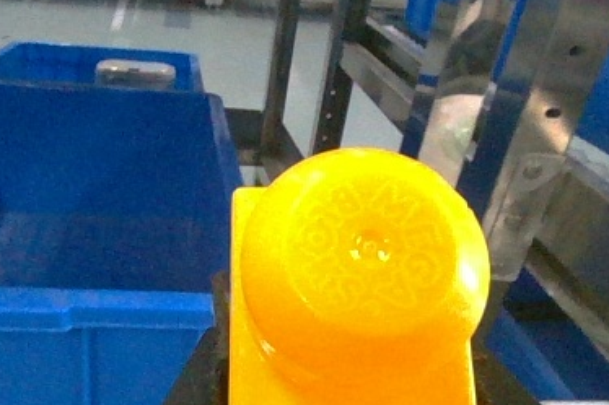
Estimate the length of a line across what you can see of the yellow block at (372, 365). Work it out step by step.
Actual span ≈ 2.8 cm
Edge pixels: (231, 363), (470, 368)
Apparent span = √((470 - 231)² + (368 - 363)²) = 239 px
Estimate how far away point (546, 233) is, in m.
0.564
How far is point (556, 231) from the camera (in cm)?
54.7
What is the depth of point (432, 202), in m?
0.072
